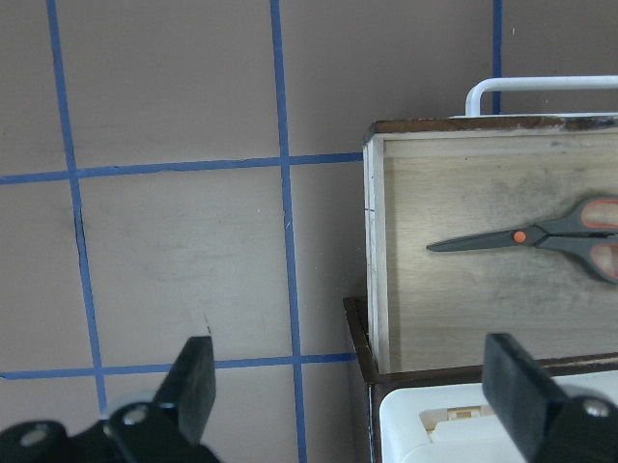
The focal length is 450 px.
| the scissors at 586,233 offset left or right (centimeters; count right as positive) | 22.2 |
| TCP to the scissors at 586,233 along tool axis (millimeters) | 247 |
